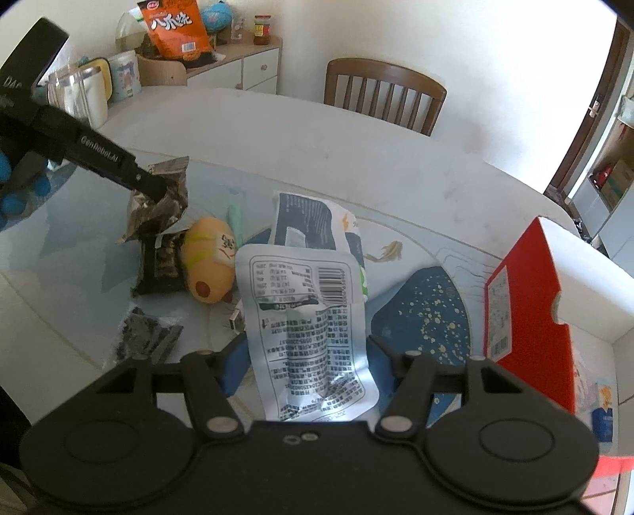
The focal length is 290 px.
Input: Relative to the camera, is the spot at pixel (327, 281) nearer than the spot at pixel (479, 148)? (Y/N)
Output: Y.
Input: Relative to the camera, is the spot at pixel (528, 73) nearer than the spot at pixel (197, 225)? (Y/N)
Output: N.
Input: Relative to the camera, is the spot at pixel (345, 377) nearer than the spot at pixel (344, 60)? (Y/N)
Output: Y.
